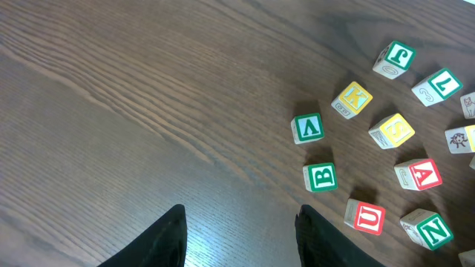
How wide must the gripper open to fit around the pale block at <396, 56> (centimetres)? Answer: Around 3.6 centimetres
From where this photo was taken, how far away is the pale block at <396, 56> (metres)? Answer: Around 0.288 metres
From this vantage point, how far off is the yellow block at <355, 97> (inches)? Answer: Around 11.2 inches
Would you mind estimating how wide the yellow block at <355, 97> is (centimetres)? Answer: Around 3.0 centimetres
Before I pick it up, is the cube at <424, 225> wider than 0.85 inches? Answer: Yes
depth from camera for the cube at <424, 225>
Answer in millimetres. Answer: Around 259 millimetres
